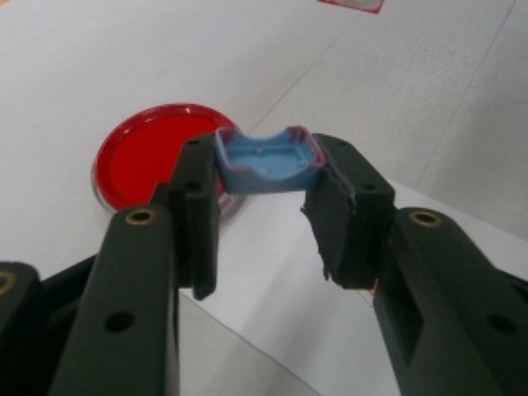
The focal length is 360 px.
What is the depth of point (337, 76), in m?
0.231
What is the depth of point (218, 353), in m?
0.138
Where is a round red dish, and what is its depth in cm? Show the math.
Location: (141, 149)
Endpoints: (100, 193), (198, 105)
Size in pixels = √((198 − 100)² + (193 − 105)²) = 132 px
Physical size ≈ 7.2 cm
Distance from the camera = focal length × physical size ÷ size in pixels = 360 × 7.2 ÷ 132 = 19.6 cm
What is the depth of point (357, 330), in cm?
13.9
